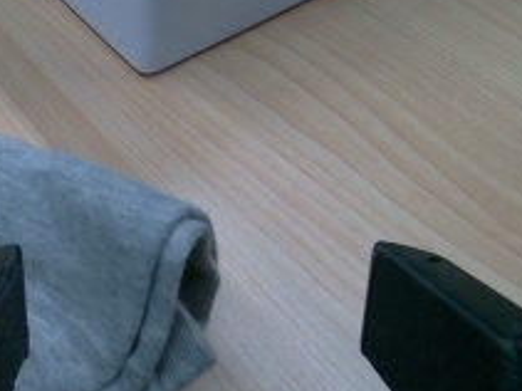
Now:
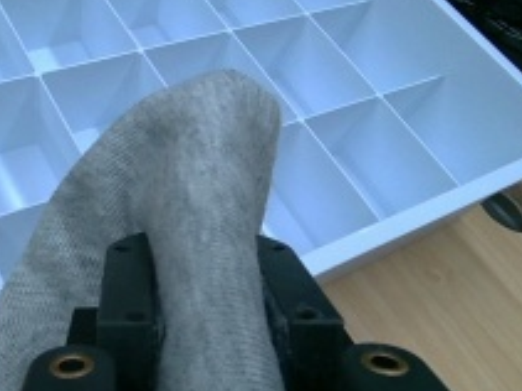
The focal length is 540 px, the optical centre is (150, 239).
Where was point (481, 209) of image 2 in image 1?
out of view
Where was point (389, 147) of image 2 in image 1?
out of view
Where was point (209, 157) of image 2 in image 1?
moved
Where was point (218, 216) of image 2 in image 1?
moved
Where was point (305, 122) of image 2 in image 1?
out of view
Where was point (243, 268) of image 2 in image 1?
moved
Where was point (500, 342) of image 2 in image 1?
out of view
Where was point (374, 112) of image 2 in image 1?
out of view
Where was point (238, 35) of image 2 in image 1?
out of view
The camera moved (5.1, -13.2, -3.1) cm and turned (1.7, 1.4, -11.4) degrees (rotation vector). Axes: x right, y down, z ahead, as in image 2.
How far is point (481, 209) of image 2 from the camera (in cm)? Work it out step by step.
Same point in image 1: out of view, so can't triangulate
Depth by eye: about 35.2 cm
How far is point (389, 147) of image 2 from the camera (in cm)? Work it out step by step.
Same point in image 1: out of view, so can't triangulate
Depth by eye: about 31.0 cm
